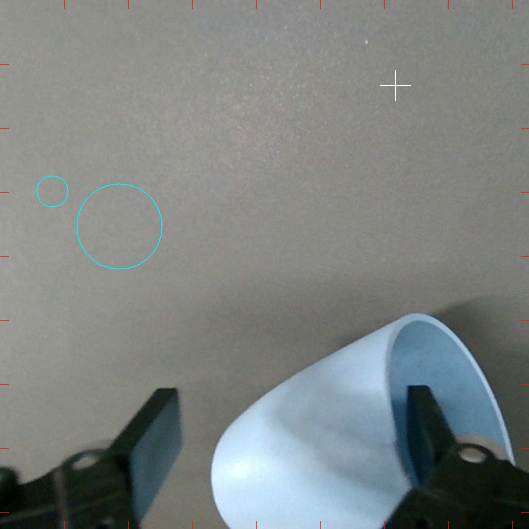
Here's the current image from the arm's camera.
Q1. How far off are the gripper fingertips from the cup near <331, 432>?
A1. It measures 2.6 cm.

